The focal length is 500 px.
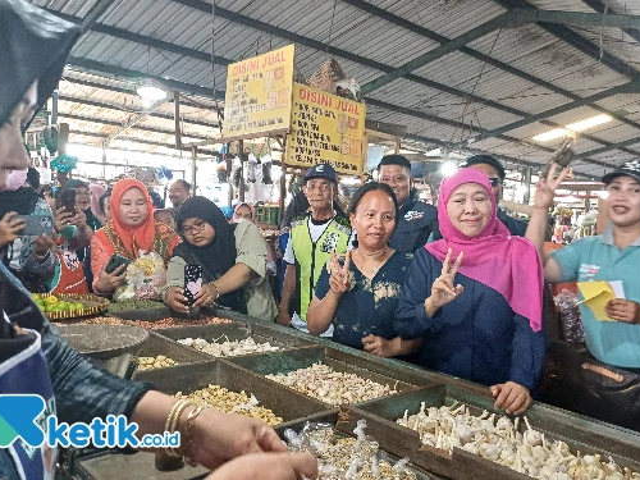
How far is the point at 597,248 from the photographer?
8.27ft

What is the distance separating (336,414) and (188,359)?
41.0 inches

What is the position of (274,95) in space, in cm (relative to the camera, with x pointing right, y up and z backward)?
(-45, 145, -505)

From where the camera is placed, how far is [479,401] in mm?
2028

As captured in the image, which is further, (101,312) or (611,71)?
(611,71)

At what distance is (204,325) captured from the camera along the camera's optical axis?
10.5 feet

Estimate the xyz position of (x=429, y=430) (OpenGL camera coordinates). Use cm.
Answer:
(42, -73, -190)

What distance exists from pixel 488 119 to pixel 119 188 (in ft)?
39.4

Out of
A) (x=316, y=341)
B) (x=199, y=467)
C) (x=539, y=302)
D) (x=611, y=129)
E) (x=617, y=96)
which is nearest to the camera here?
(x=199, y=467)

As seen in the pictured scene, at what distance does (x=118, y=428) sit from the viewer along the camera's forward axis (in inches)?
42.7

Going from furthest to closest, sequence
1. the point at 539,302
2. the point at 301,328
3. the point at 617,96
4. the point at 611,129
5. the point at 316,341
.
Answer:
1. the point at 611,129
2. the point at 617,96
3. the point at 301,328
4. the point at 316,341
5. the point at 539,302

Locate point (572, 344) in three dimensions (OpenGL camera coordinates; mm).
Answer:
(1546, -642, -2998)

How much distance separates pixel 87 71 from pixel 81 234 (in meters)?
5.11

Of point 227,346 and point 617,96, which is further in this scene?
point 617,96

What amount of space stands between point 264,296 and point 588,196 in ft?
44.4

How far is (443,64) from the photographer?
33.4ft

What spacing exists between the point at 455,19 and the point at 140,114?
26.6 feet

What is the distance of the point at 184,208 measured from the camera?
3.48m

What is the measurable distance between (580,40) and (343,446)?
9877 millimetres

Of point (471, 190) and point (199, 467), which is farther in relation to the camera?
point (471, 190)

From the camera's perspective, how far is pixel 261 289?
381cm

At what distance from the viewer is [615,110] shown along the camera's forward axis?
13252 millimetres

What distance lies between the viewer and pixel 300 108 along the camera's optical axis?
16.3 ft
